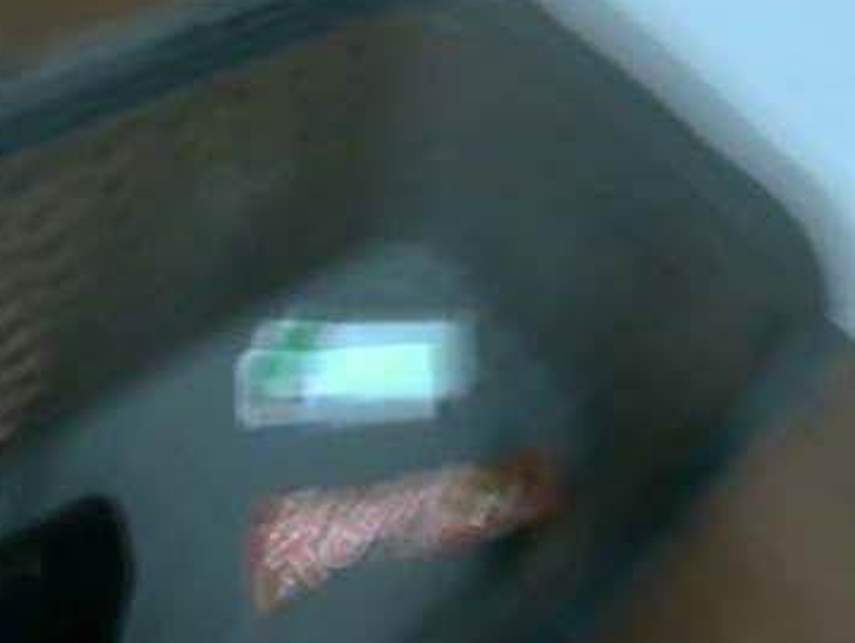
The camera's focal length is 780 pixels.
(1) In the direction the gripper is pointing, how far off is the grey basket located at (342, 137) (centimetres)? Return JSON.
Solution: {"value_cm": 36.2}
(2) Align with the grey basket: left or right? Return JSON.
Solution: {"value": "left"}
